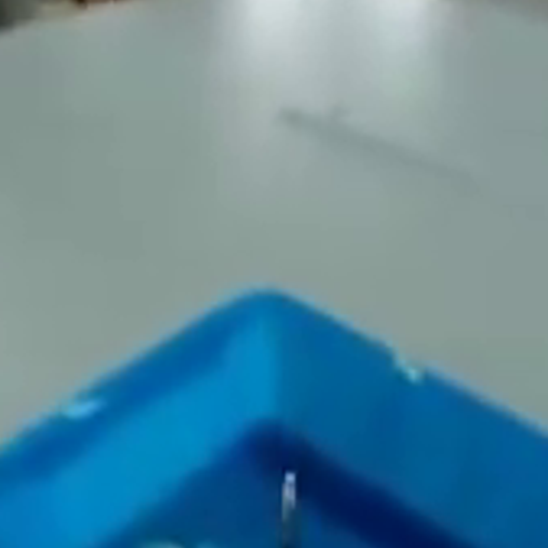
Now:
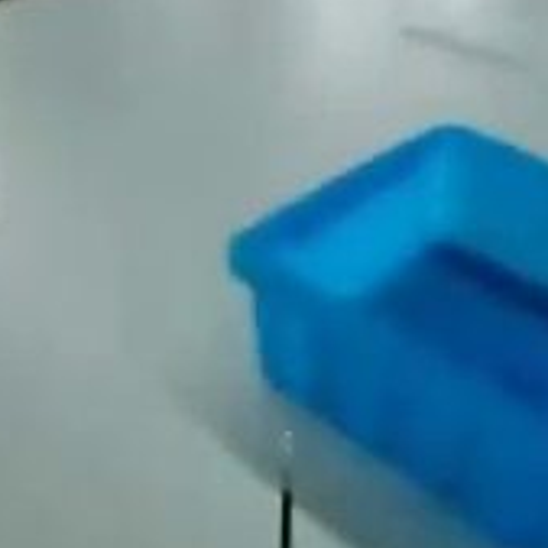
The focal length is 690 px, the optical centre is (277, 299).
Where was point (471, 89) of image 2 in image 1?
[352, 194]
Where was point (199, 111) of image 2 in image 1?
[35, 228]
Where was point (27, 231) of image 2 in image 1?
out of view
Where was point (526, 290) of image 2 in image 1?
[368, 497]
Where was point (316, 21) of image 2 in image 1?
[193, 105]
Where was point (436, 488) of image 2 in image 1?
out of view
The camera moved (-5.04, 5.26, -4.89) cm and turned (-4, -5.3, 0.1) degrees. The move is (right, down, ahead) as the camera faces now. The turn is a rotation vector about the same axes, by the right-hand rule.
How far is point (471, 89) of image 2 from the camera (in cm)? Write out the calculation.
Same point in image 1: (352, 194)
Lens distortion: too large to triangulate
Estimated depth: about 43.3 cm
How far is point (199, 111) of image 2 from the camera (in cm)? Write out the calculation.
Same point in image 1: (35, 228)
Lens distortion: too large to triangulate
Estimated depth: about 41.8 cm
